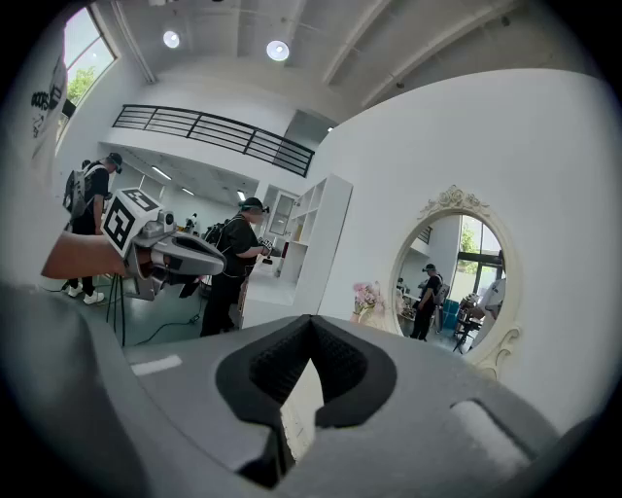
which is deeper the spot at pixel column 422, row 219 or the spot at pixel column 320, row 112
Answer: spot at pixel column 320, row 112
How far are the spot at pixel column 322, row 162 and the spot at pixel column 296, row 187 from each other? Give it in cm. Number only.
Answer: 96
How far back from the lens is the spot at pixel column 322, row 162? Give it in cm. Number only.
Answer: 244
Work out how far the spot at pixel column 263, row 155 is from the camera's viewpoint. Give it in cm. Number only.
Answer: 301
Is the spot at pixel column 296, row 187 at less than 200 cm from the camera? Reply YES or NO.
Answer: NO
